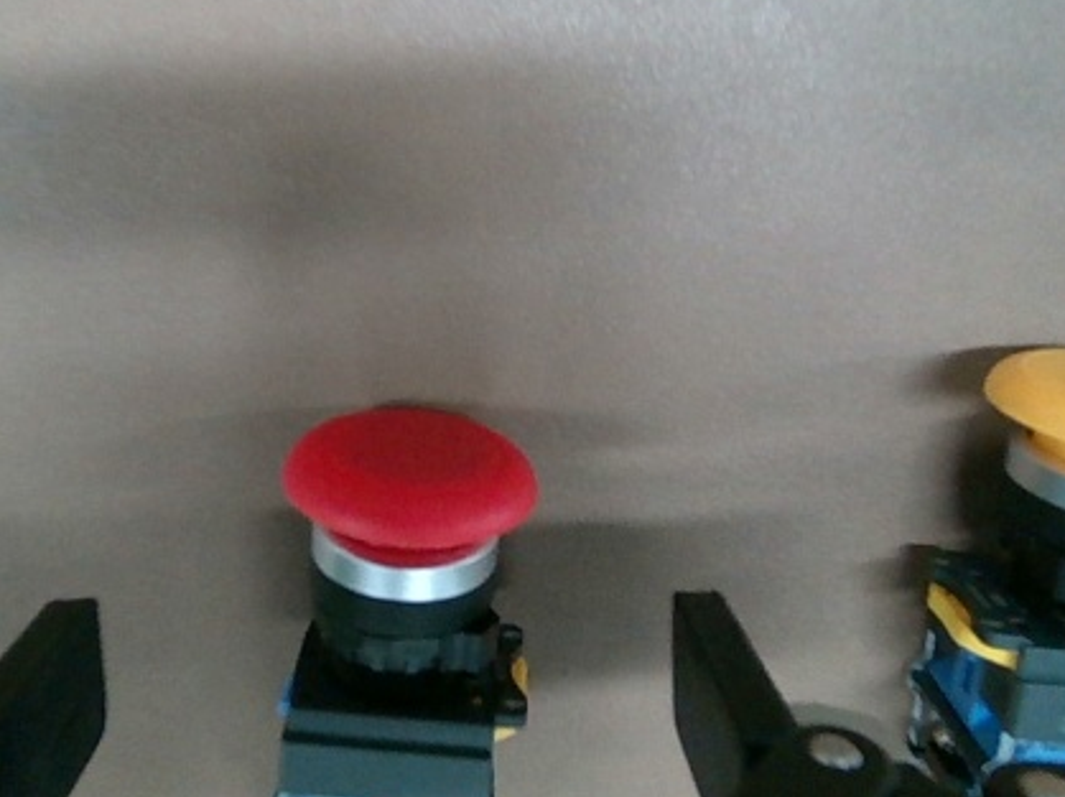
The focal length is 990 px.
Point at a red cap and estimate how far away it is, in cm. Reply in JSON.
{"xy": [414, 487], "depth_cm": 14.6}
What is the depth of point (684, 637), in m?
0.141
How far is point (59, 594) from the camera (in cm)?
17.6
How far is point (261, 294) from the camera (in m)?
0.166
